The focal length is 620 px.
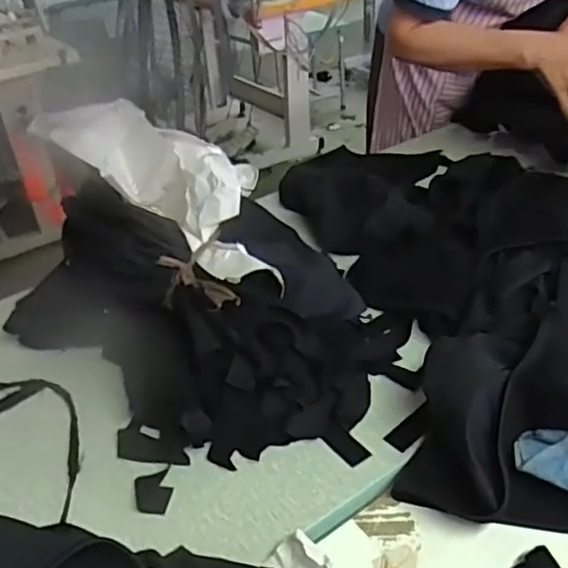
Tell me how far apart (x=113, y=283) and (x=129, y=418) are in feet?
0.534

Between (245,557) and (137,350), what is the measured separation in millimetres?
289

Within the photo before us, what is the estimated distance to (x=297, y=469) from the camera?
2.139 ft

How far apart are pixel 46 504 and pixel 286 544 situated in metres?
0.260

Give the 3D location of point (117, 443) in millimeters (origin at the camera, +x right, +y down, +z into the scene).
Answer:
(-187, 179, 693)

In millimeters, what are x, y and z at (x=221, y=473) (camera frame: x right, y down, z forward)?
(-66, 200, 651)

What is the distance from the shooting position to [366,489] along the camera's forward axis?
620 millimetres

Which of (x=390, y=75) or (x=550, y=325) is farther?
(x=390, y=75)

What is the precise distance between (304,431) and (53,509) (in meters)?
0.273

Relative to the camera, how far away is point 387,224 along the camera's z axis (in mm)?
933

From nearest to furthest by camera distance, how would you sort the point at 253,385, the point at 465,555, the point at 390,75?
1. the point at 465,555
2. the point at 253,385
3. the point at 390,75

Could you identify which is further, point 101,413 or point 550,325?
point 101,413

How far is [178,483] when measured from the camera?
0.642 meters

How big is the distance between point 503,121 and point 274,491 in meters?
1.013

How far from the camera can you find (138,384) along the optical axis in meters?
0.740

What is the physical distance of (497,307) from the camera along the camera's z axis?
0.727 metres

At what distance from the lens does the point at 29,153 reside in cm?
252.3

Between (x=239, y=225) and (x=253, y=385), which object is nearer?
(x=253, y=385)

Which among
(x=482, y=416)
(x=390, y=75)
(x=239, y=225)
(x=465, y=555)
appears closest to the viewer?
(x=465, y=555)

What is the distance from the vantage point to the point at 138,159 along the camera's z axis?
2.486 feet

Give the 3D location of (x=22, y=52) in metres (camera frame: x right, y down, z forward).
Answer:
(-1.022, -0.906, 2.434)

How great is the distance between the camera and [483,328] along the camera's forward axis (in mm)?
728

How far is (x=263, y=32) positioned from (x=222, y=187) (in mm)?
2204
